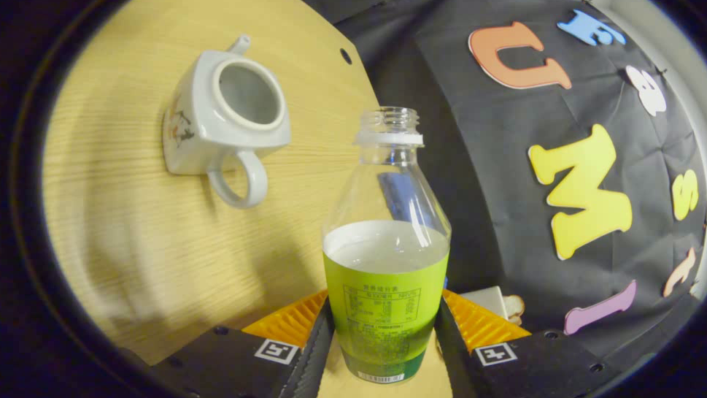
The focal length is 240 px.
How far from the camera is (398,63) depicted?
601 millimetres

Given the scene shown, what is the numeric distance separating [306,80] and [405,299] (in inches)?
13.95

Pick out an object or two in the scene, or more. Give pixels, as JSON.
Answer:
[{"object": "teapot", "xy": [223, 121]}, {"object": "water bottle", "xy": [387, 249]}]

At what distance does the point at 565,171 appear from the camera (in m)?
0.421

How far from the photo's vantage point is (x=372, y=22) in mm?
629

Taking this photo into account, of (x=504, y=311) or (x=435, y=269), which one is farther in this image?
(x=504, y=311)

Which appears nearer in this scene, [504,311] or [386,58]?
[504,311]

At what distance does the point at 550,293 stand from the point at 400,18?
1134 mm

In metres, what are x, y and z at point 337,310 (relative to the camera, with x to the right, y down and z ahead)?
(-0.010, 0.065, 0.107)

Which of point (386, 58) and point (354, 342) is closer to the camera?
point (354, 342)

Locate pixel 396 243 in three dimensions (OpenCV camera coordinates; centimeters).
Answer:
(1.7, 2.0, 9.0)

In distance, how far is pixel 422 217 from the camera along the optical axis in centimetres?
9.4

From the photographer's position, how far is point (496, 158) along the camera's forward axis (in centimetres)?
50.5

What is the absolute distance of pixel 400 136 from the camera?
92mm

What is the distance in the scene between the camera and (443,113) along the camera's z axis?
55.7 centimetres

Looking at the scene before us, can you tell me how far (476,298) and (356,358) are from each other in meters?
0.463

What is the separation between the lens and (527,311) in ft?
1.470

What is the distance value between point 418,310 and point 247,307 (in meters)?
0.111
